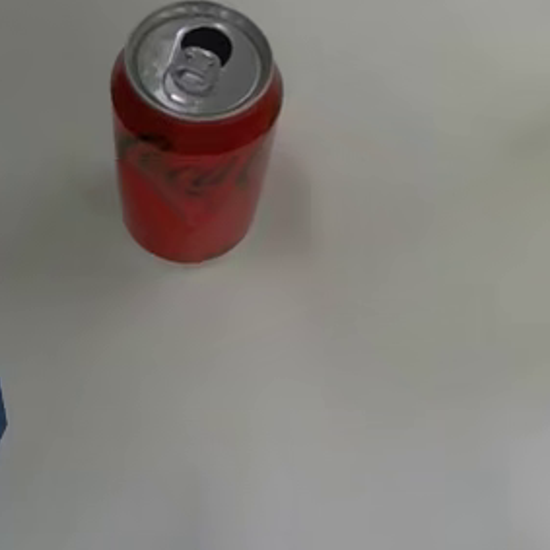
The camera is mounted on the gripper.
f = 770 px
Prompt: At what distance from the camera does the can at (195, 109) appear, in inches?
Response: 10.6 in.

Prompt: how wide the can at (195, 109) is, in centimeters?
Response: 5.8 cm.

